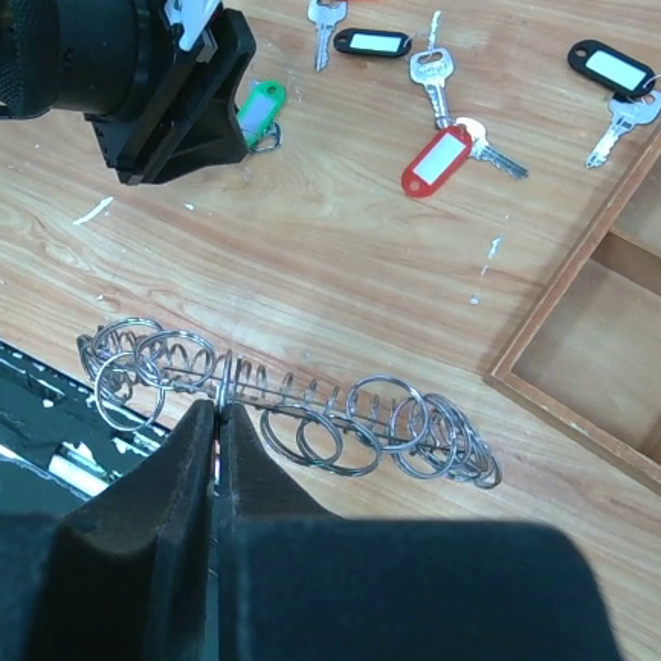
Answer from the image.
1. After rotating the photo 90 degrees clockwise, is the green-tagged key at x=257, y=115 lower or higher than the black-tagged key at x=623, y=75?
higher
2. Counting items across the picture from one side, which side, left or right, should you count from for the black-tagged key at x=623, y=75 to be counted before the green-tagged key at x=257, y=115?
right
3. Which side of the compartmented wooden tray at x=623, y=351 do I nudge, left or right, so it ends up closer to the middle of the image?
right
